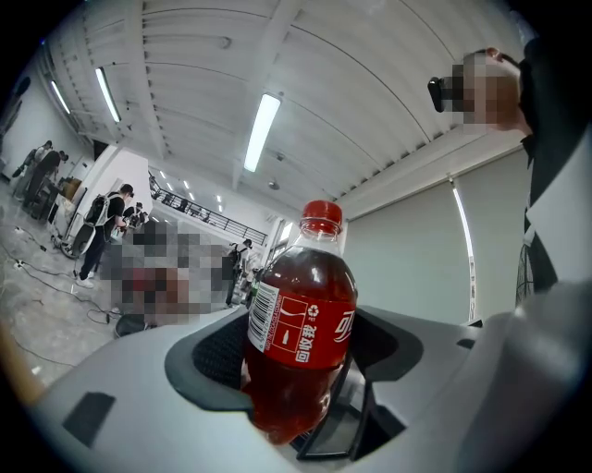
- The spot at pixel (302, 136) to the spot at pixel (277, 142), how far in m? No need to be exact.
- about 0.4 m
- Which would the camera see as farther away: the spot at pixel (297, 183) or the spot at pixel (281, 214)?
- the spot at pixel (281, 214)
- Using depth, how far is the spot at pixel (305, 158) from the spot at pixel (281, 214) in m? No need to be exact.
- about 1.4 m
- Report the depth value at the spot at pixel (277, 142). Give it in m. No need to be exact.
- about 1.7 m
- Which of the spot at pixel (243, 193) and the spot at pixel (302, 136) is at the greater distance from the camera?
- the spot at pixel (243, 193)
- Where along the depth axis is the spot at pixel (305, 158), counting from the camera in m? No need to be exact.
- about 1.8 m
